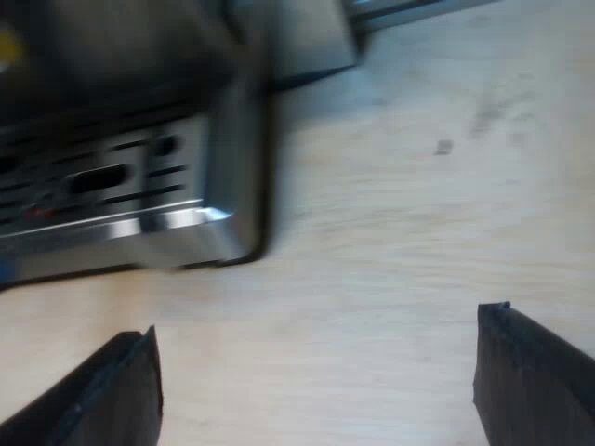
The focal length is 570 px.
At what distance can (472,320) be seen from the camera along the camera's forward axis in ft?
1.09

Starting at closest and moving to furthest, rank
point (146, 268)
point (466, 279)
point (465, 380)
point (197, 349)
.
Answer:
point (465, 380)
point (466, 279)
point (197, 349)
point (146, 268)

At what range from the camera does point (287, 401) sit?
1.134ft

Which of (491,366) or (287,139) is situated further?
(287,139)

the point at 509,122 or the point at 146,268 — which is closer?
the point at 509,122

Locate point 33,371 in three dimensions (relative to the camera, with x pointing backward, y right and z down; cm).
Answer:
(-42.4, -20.2, 10.2)

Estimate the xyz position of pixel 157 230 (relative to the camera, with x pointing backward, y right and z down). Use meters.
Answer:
(-0.378, -0.098, -0.001)

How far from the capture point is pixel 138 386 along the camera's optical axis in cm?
9.7

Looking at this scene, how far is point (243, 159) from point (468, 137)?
6.13 inches

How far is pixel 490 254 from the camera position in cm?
34.7

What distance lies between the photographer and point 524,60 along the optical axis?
0.41 metres

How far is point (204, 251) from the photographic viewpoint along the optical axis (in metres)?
0.39

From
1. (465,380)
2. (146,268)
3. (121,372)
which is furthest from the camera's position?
(146,268)

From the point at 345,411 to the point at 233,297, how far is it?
0.11 metres

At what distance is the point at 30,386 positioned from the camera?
0.42 metres

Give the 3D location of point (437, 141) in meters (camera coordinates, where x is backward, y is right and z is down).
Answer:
(-0.400, 0.092, -0.064)

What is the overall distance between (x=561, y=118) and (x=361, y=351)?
0.663 feet

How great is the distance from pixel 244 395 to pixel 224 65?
0.772ft

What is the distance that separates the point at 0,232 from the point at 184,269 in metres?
0.14

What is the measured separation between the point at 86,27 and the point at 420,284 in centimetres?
28.7

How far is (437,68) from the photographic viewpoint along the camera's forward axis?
0.43m

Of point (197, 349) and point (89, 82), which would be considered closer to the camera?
point (197, 349)

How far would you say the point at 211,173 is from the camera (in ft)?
1.25
